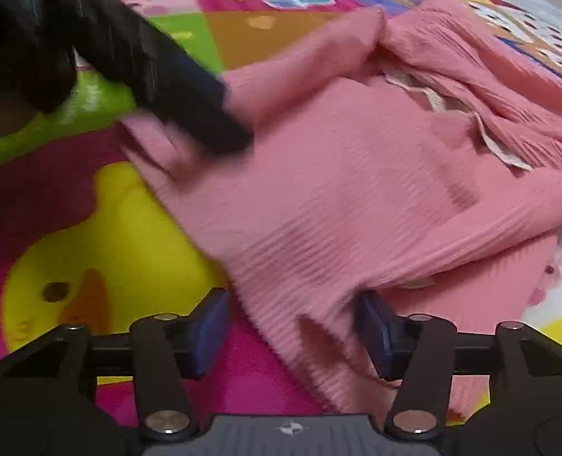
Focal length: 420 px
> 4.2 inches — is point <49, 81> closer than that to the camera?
No
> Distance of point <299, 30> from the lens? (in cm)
Approximately 36 centimetres
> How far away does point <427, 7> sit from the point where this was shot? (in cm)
Approximately 33 centimetres
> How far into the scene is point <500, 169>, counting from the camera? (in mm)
Approximately 246 millimetres
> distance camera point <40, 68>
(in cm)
Approximately 15 centimetres
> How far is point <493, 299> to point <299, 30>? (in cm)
Approximately 30 centimetres
